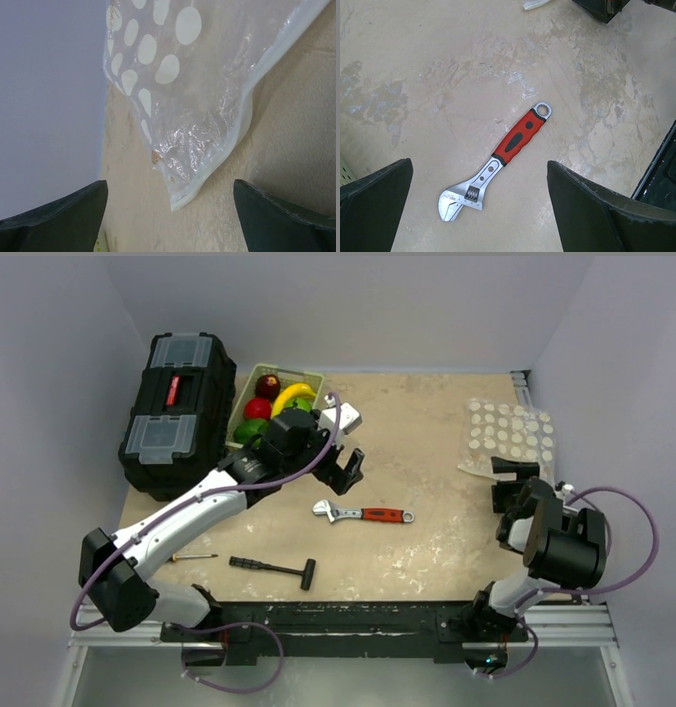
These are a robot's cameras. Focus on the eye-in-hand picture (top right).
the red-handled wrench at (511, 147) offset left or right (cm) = right: 4.2
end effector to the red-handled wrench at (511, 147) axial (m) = 0.142
